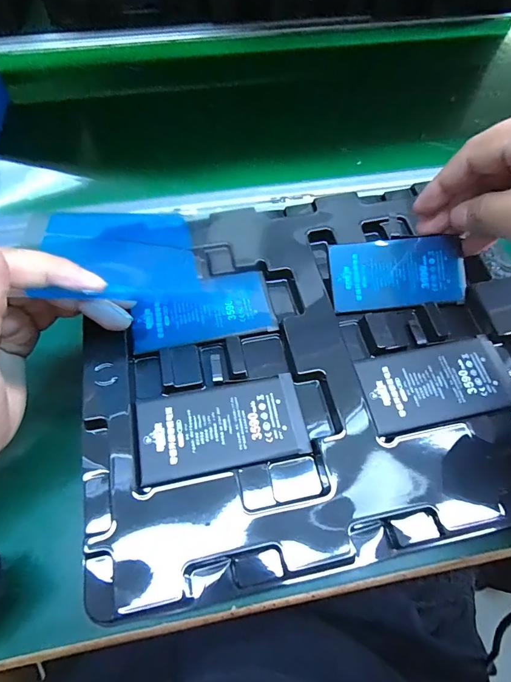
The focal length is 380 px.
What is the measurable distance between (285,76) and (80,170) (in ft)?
1.16

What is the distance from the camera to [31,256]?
0.17m

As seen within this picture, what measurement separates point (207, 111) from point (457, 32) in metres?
0.40

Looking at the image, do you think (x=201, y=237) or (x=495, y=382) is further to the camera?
(x=201, y=237)

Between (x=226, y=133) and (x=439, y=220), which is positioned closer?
(x=439, y=220)

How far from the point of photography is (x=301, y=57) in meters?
0.59

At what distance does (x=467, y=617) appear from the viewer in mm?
360

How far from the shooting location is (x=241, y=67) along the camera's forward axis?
22.17 inches

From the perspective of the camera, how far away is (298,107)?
0.64m

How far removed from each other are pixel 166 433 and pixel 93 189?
1.497 ft

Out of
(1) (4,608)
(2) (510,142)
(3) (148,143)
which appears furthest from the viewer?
(3) (148,143)

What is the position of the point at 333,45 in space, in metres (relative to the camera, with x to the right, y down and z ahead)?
(0.121, -0.458, 0.587)

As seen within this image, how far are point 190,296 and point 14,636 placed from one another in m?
0.21

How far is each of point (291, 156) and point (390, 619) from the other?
2.225 ft

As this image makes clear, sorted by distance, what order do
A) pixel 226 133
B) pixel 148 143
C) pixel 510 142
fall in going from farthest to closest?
pixel 226 133 > pixel 148 143 > pixel 510 142

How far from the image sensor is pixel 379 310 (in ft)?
0.78

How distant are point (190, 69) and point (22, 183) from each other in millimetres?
286

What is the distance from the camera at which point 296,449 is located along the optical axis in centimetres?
19.4

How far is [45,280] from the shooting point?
0.571 ft

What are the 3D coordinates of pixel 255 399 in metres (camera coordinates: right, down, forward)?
(0.000, 0.032, 0.206)

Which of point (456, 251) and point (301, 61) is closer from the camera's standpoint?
point (456, 251)

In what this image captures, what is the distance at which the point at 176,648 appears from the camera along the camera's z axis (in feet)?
1.05

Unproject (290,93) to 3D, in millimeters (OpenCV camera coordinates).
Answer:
(57, -404, 618)
